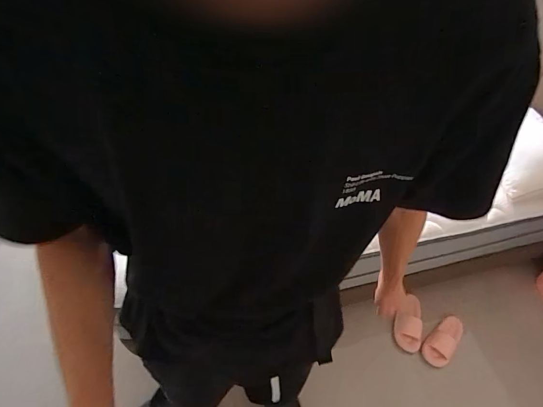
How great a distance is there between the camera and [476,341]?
172.8 cm

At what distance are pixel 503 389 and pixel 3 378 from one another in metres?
2.343

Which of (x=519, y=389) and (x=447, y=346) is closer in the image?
(x=447, y=346)

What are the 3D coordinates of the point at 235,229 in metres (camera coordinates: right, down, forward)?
(-0.053, 0.039, 0.508)

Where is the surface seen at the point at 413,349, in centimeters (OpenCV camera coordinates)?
(61.0, 62.4, 137.4)

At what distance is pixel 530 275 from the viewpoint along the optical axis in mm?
1616

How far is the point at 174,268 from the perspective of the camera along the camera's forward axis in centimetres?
46.1

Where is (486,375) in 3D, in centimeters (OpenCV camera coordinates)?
(115.0, 92.0, 168.6)

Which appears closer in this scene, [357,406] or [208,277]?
[208,277]

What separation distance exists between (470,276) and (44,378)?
222.1 centimetres

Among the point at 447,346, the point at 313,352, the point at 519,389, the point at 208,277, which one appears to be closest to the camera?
the point at 208,277

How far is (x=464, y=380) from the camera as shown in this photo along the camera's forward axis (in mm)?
1682

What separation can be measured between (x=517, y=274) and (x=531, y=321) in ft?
0.779

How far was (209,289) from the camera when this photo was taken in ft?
1.562

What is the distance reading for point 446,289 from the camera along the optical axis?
1.846 m

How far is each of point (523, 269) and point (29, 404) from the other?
7.961 feet

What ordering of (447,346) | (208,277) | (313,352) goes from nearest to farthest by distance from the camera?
(208,277) < (313,352) < (447,346)

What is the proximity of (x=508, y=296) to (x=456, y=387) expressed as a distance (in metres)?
0.553

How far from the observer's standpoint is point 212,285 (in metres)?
0.480

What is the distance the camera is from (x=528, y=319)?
1.607 m

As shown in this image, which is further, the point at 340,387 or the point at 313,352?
the point at 340,387

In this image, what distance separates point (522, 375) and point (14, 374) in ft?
7.813

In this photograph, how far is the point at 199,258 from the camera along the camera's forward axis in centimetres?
47.8
